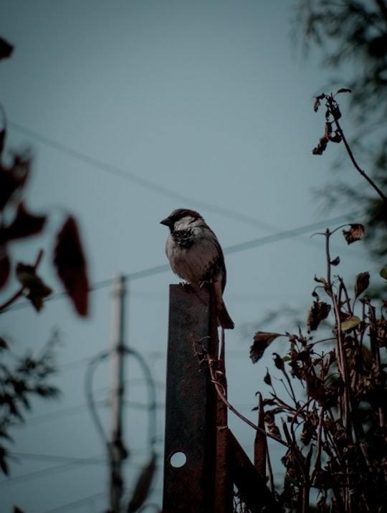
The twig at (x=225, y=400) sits 96.9 cm from the camera.
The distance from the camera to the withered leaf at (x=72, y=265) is 68.1 cm.
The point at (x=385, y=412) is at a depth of 106.0 cm.
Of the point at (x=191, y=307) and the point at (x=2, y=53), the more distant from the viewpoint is the point at (x=191, y=307).
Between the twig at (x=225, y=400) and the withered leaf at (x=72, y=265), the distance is 35.2 cm.
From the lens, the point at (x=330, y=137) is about 105.3 cm away.
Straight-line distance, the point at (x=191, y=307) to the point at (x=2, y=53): 41.0 cm.
